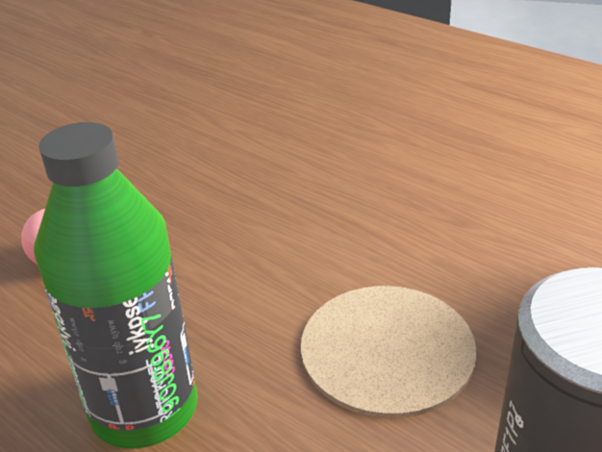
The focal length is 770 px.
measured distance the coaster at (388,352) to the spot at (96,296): 176 millimeters.
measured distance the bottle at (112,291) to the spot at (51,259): 29 millimeters.
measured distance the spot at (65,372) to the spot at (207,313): 88 millimeters.
